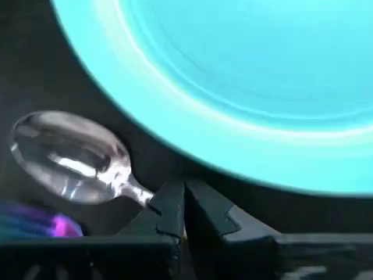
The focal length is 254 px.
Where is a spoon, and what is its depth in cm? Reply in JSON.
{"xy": [72, 157], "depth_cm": 13.4}
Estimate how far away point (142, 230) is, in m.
0.060
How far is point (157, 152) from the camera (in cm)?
13.1
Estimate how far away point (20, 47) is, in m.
0.155
